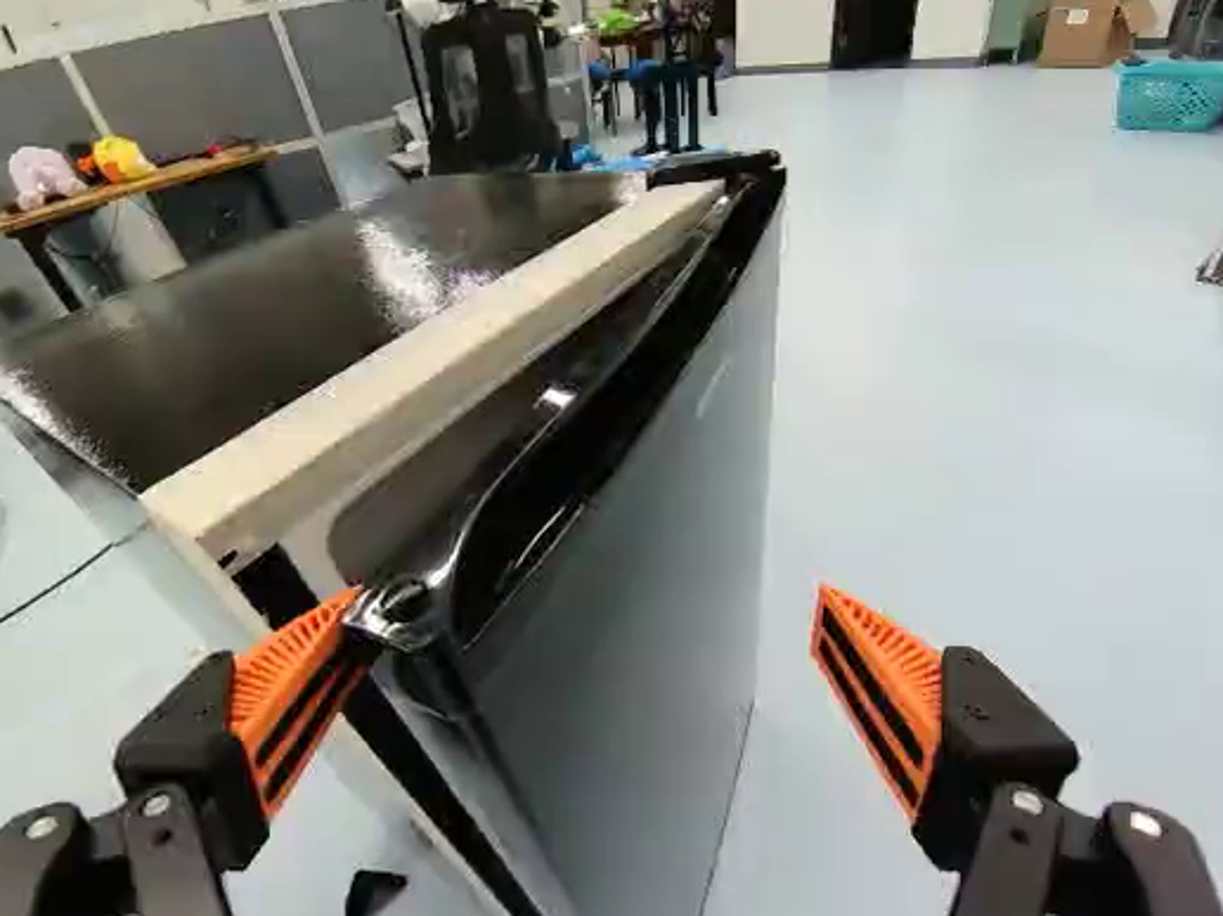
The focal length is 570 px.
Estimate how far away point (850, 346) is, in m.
1.72
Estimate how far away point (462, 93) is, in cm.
166.7
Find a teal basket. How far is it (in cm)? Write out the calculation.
Position in the image: (1181, 98)
Edges: (1186, 57), (1186, 131)
Apparent size = 131 - 57 = 74 px
True size ~ 35.1 cm
Distance from the camera = focal length * true size / apparent size = 570 * 35.1 / 74 = 270.4 cm
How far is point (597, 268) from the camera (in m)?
0.32
